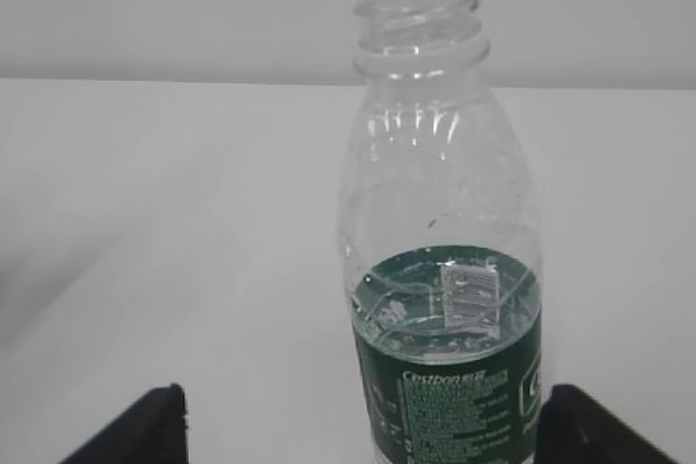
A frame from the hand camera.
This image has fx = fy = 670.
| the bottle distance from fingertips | 74 mm |
